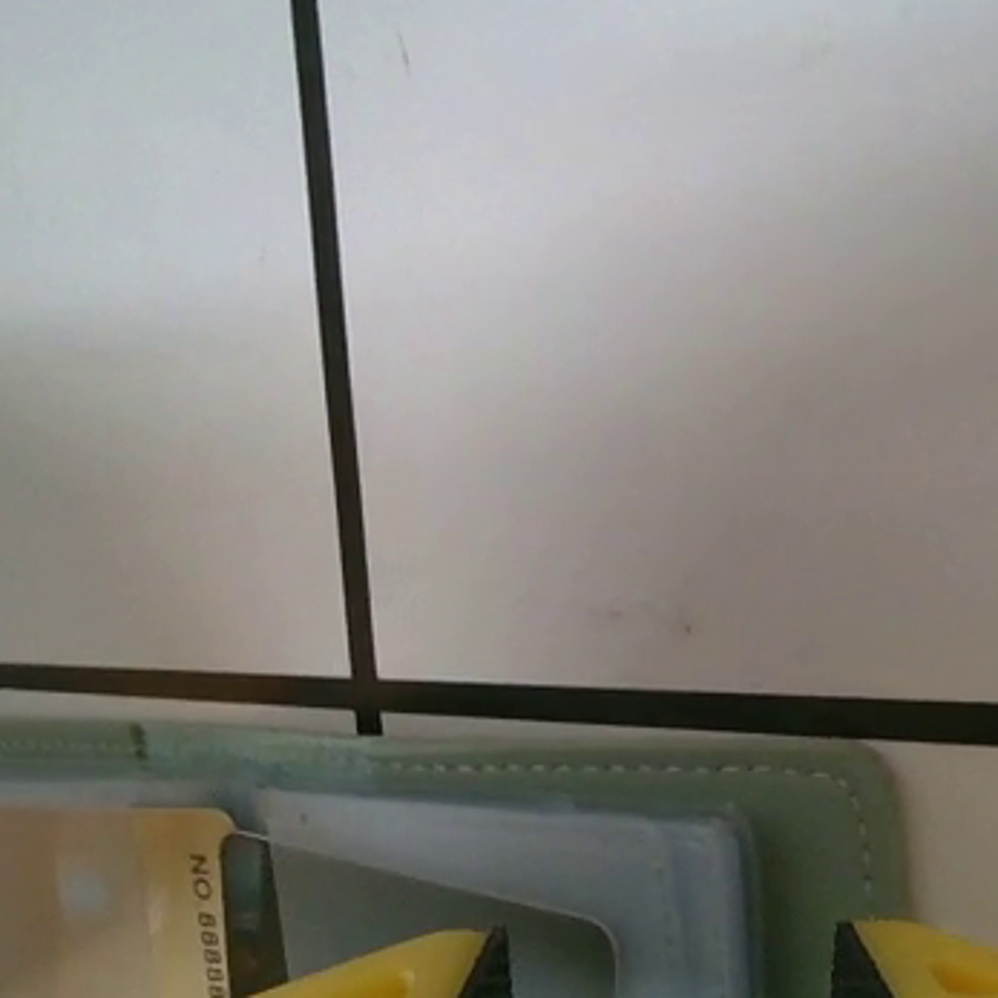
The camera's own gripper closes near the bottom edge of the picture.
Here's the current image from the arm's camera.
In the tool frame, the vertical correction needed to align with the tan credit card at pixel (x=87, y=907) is 1.3 in down.
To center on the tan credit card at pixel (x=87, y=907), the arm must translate left.
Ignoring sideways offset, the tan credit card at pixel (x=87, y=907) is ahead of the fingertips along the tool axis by 1.7 in.
